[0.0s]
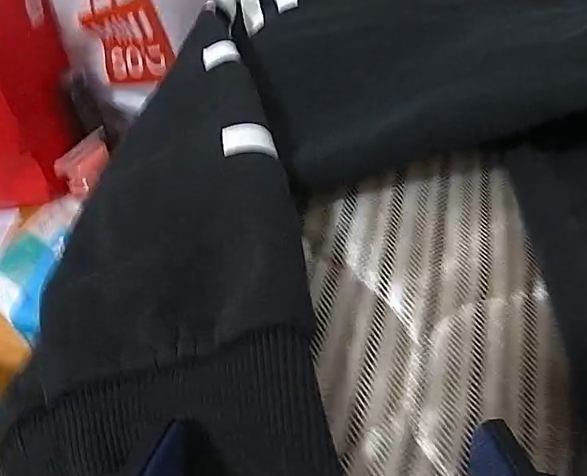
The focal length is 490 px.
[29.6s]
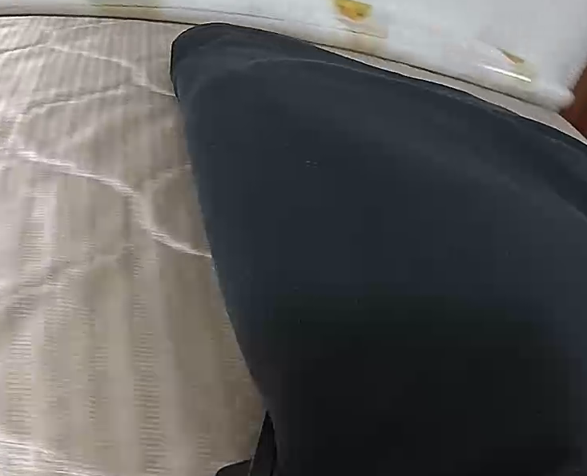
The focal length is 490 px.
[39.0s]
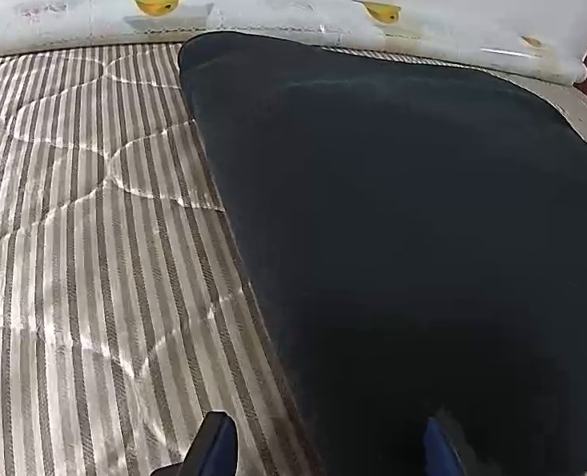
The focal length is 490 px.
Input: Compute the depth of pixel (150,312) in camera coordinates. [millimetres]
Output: 214 mm
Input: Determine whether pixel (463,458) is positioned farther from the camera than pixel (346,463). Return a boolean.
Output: False
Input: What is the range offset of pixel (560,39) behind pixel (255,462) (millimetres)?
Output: 500 mm
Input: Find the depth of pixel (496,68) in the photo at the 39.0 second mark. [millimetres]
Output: 600 mm
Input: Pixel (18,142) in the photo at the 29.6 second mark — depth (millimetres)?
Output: 251 mm
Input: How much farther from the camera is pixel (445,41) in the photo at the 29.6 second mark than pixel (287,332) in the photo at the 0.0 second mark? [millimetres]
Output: 444 mm
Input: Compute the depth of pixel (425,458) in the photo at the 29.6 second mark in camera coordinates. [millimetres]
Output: 95 mm
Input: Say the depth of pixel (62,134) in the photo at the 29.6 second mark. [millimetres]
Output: 266 mm
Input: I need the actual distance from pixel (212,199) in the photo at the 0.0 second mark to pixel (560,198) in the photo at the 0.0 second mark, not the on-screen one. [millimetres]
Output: 123 mm
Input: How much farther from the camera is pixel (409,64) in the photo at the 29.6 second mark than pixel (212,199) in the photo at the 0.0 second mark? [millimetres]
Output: 392 mm
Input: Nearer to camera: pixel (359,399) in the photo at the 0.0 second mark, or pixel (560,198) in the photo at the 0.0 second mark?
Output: Pixel (359,399) in the photo at the 0.0 second mark
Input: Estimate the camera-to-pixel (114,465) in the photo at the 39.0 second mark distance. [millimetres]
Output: 158 mm
